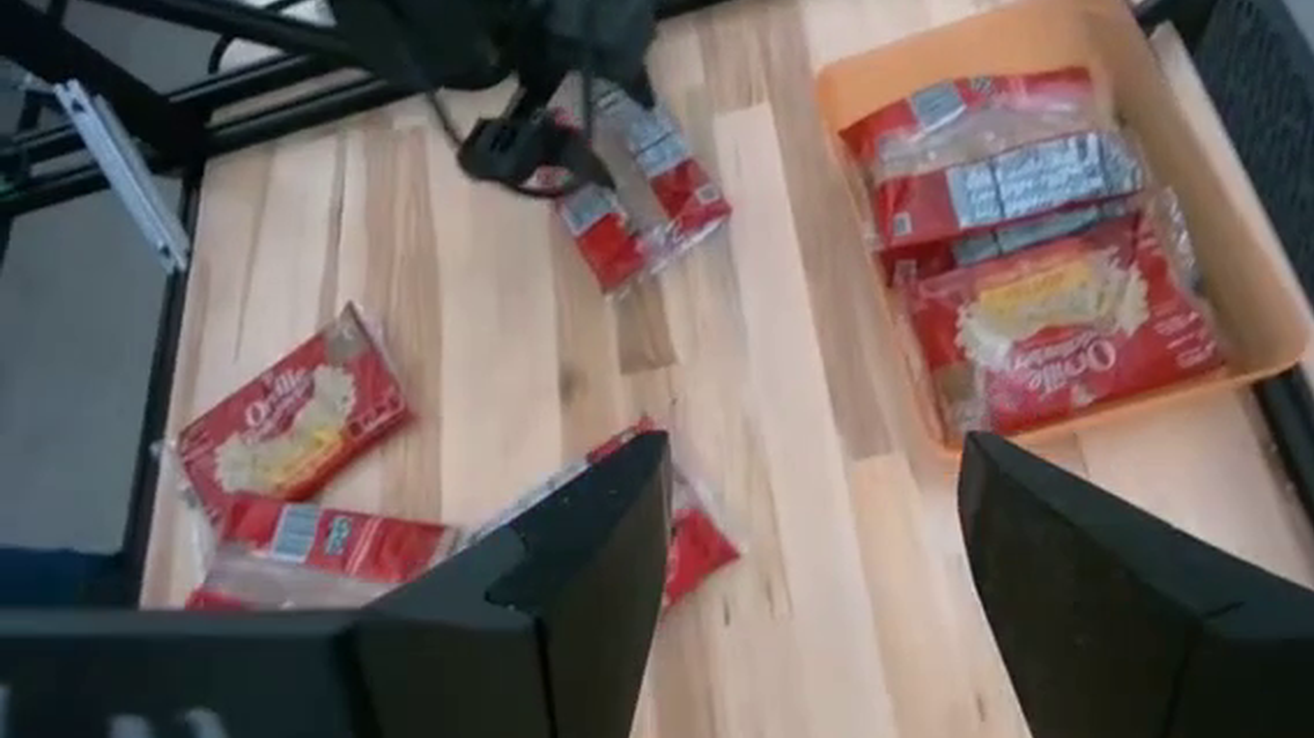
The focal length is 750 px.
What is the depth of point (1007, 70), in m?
0.494
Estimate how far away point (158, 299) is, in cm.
62.0
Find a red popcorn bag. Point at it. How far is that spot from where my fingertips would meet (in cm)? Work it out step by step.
Where the fingertips would meet: at (817, 463), depth ≈ 10.9 cm
Red popcorn bag: at (281, 436), depth ≈ 51.7 cm
Forward = object depth − fingertip depth = 51.7 − 10.9 = 40.8 cm
Right of the fingertips ≈ -33.3 cm
Down from the fingertips ≈ 5.1 cm
Straight-line distance = √(forward² + right² + down²) = √(40.8² + (-33.3)² + 5.1²) = 52.9 cm
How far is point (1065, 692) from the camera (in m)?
0.078
